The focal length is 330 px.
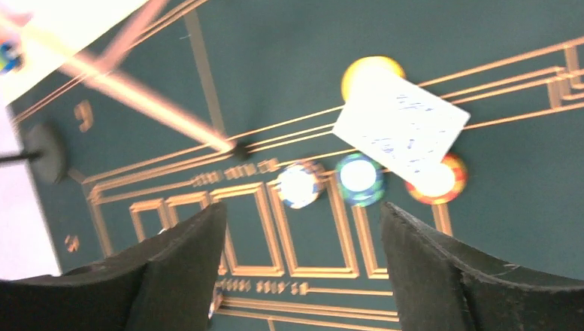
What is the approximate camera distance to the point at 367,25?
268mm

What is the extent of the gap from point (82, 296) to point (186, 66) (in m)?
0.372

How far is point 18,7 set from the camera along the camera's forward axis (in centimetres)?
55.4

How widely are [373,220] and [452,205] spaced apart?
7.0 centimetres

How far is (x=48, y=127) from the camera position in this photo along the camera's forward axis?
0.598 metres

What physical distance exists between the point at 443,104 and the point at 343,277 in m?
0.191

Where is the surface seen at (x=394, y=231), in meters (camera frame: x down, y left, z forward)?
(0.026, -0.040, 0.125)

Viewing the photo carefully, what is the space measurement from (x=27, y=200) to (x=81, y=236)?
0.209 m

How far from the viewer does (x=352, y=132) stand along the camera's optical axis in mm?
283

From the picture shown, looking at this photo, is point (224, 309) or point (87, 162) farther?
point (87, 162)

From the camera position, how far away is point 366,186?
0.927 feet

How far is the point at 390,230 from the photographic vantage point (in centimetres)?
13.0

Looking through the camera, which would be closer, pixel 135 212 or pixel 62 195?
pixel 135 212

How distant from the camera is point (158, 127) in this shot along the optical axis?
437 millimetres

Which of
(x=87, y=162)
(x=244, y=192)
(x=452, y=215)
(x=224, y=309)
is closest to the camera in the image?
(x=452, y=215)

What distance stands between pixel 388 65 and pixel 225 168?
0.705 feet

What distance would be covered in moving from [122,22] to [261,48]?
9.34 inches

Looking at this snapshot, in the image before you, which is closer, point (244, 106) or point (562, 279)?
point (562, 279)

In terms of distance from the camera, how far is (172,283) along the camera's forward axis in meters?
0.092

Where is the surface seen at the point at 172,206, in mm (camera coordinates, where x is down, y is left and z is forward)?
(56, 164, 453)

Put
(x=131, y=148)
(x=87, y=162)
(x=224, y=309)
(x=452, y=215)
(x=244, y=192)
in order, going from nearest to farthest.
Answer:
(x=452, y=215) → (x=244, y=192) → (x=224, y=309) → (x=131, y=148) → (x=87, y=162)

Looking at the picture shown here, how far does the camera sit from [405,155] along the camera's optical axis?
25.9cm

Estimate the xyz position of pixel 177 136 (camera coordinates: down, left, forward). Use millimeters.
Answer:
(-37, 145, 420)
